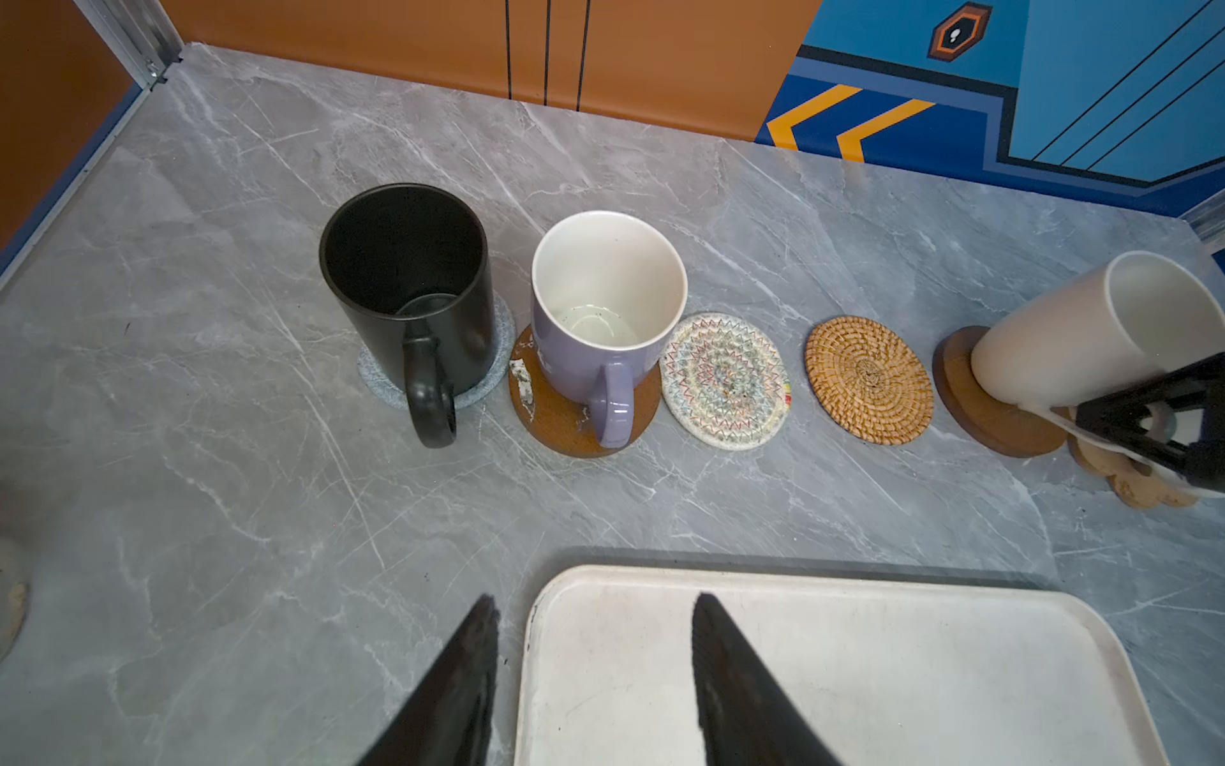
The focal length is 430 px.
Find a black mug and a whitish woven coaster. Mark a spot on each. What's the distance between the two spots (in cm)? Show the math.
Black mug: pixel (407, 292), depth: about 29.7 cm
Whitish woven coaster: pixel (727, 382), depth: about 32.5 cm
Offset across the image: about 23.6 cm
Depth offset = 32.5 - 29.7 = 2.8 cm
Straight-line distance = sqrt(offset across the image^2 + depth offset^2) = sqrt(23.6^2 + 2.8^2) = 23.8 cm
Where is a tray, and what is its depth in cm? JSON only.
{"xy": [862, 662], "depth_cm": 26.1}
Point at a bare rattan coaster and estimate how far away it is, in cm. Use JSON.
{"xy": [868, 378], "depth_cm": 34.6}
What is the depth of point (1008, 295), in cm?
41.9
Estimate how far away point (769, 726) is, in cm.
6.0
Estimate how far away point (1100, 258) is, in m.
0.463
